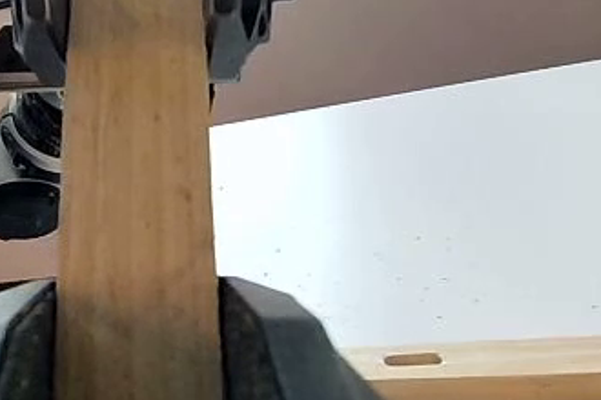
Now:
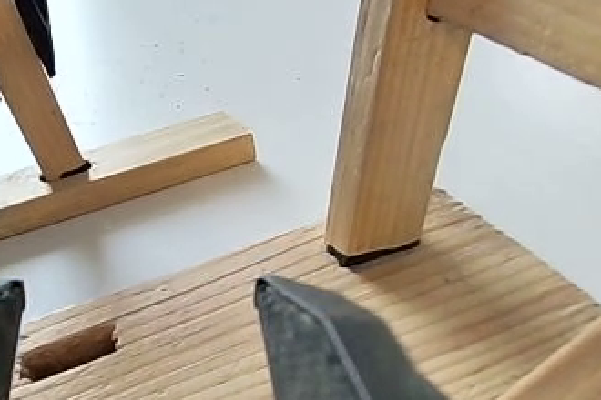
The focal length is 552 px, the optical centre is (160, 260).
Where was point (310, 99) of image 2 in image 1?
[599, 334]
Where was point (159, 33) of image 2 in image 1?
[417, 224]
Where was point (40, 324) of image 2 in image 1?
out of view
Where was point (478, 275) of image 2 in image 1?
out of view
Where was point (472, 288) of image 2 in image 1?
out of view
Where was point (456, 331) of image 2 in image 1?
out of view
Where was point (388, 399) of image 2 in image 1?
on the gripper
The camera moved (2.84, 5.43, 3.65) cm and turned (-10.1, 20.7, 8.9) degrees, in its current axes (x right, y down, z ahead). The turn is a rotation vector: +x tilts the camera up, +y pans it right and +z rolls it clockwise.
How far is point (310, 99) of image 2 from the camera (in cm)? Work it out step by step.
In image 1: (599, 334)
Lens distortion: small
Without the rotation = (599, 334) rotated by (10.1, -20.7, -8.9) degrees = (336, 188)
Disparity in y = 188 - 99 = 89 px
Pixels from centre = 188 - 260 = -72 px
Depth = (focal length * move down - pixels from centre * move ahead) / disparity = (552 * 5.43 - (-72) * 3.65) / 89 = (2997.36 - (-262.8)) / 89 = 3260.16 / 89 = 36.6 cm
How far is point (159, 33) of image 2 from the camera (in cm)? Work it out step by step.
In image 1: (417, 224)
Lens distortion: small
Without the rotation = (417, 224) rotated by (10.1, -20.7, -8.9) degrees = (190, 109)
Disparity in y = 109 - 33 = 76 px
Pixels from centre = 109 - 260 = -151 px
Depth = (focal length * move down - pixels from centre * move ahead) / disparity = (552 * 5.43 - (-151) * 3.65) / 76 = (2997.36 - (-551.15)) / 76 = 3548.51 / 76 = 46.7 cm
